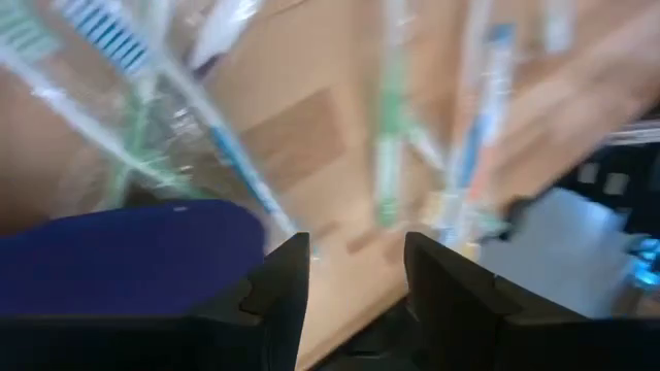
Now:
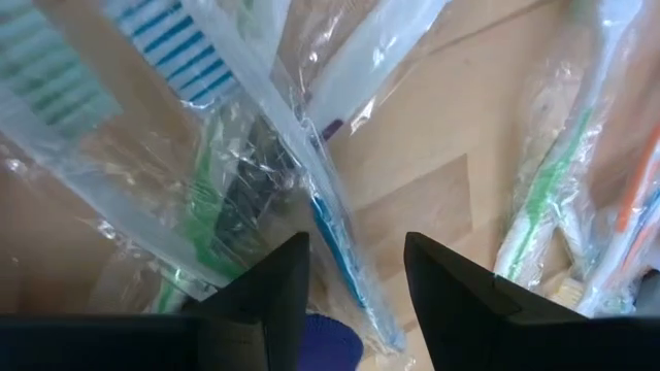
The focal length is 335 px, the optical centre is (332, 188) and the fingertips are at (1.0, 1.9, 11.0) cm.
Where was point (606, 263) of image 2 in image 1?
[464, 177]
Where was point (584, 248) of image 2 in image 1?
[441, 164]
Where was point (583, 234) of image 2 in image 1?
[437, 152]
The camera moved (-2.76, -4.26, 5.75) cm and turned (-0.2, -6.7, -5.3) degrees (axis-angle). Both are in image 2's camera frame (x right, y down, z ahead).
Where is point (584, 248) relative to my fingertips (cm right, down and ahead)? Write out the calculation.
Same point in image 1: (441, 164)
Lens distortion: small
Without the rotation = (441, 164) rotated by (0.2, 6.7, 5.3) degrees = (488, 174)
Parallax in x = 488 - 584 = -96 px
Pixels from centre = 488 - 332 = 156 px
Depth = (focal length * move right - pixels from centre * move ahead) / parallax = (335 * (-2.76) - 156 * 5.75) / (-96) = (-924.6 - 897) / (-96) = -1821.6 / (-96) = 19.0 cm
Right of the camera: about 14.5 cm
Down from the camera: about 3.5 cm
Offset = (right, down, depth) - fingertips = (14.5, 3.5, 19.0) - (1.0, 1.9, 11.0) = (13.5, 1.6, 8.0) cm
Between the fingers? no
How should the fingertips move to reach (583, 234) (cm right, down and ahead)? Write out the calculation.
Same point in image 1: (437, 152)
Lens distortion: small
Without the rotation = (437, 152) rotated by (0.2, 6.7, 5.3) degrees = (485, 161)
Parallax in x = 485 - 583 = -98 px
Pixels from centre = 485 - 332 = 153 px
Depth = (focal length * move right - pixels from centre * move ahead) / parallax = (335 * (-2.76) - 153 * 5.75) / (-98) = (-924.6 - 879.75) / (-98) = -1804.35 / (-98) = 18.4 cm
Right of the camera: about 14.0 cm
Down from the camera: about 2.5 cm
Offset = (right, down, depth) - fingertips = (14.0, 2.5, 18.4) - (1.0, 1.9, 11.0) = (13.0, 0.6, 7.4) cm
Between the fingers? no
